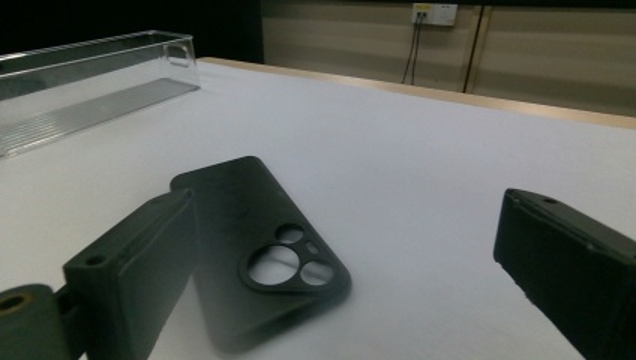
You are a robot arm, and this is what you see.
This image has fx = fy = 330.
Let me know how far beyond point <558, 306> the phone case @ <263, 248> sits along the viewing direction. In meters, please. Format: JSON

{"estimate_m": 0.126}

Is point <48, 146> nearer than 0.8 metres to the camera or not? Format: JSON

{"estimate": true}

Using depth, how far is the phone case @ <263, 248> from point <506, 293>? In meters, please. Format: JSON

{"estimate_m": 0.139}

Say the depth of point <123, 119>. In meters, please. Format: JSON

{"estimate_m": 0.398}

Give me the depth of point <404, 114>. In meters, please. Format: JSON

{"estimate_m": 0.379}

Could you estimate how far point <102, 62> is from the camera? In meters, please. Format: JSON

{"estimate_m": 0.359}

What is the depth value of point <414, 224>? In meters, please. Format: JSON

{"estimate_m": 0.224}

